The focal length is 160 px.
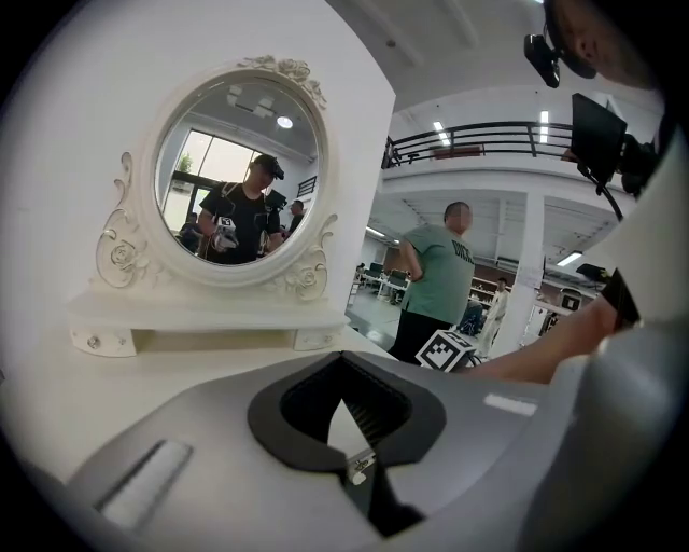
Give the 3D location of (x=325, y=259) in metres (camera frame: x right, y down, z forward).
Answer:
(-0.052, -0.047, 0.549)

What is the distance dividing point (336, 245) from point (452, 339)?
454 millimetres

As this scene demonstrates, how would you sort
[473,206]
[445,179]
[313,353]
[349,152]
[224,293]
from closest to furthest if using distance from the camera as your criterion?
[224,293]
[313,353]
[349,152]
[445,179]
[473,206]

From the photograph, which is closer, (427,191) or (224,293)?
(224,293)

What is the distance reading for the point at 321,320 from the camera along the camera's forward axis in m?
0.457

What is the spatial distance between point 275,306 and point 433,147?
11.620ft

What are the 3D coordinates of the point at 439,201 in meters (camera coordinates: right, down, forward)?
(1.780, -1.299, 2.536)

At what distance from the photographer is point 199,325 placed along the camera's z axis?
257mm

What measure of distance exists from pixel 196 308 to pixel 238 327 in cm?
13.5

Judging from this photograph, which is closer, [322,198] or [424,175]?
[322,198]

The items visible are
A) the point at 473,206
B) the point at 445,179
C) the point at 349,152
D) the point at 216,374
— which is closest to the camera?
the point at 216,374

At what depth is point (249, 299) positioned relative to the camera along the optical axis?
1.375 ft

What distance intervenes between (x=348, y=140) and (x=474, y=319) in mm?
5099

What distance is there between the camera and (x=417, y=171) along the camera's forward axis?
226.2cm

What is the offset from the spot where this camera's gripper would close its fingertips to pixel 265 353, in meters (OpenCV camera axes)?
(-0.201, 0.151, 0.259)

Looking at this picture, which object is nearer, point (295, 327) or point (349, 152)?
point (295, 327)

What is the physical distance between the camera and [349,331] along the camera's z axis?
2.062ft

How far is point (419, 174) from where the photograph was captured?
7.435 ft

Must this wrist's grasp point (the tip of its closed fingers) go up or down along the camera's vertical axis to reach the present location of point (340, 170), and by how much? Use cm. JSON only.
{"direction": "up", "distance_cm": 40.5}

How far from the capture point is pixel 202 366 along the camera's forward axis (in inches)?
9.89

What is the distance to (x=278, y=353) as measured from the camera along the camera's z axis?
0.387 metres

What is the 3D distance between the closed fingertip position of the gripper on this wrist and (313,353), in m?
0.378

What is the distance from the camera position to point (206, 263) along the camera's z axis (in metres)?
0.333

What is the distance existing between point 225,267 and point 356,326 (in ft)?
8.408

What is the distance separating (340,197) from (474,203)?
9.384 ft

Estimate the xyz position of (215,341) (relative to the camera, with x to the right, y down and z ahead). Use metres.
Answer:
(-0.320, 0.175, 0.338)

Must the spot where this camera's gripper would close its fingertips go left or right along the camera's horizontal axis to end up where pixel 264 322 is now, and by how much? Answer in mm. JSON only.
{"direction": "left", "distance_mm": 188}
